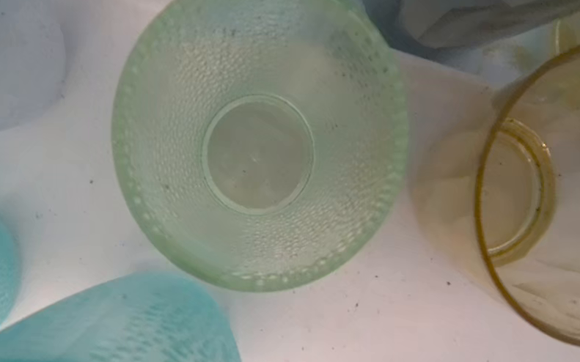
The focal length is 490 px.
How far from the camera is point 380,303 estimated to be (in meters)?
0.205

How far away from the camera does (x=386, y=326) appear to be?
0.674ft

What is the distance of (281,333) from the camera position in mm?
201

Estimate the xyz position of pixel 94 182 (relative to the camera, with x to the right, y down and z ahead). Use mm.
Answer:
(-80, 1, 195)

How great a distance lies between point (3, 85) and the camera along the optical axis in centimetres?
13.1

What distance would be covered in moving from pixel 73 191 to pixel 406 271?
14.0 cm

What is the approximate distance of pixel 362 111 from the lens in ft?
0.414

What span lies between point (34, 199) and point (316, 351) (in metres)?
0.131

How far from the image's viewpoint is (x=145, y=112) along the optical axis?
12.1cm

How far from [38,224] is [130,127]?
0.101 metres

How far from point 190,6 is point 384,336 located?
0.145 m

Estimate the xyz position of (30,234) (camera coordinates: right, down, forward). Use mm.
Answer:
(-107, 21, 193)

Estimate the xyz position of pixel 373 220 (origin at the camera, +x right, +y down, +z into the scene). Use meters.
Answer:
(0.021, 0.010, 0.126)

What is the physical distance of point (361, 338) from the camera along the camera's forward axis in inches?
8.05

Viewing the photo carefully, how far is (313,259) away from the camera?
0.407ft

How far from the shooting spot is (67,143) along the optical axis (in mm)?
195
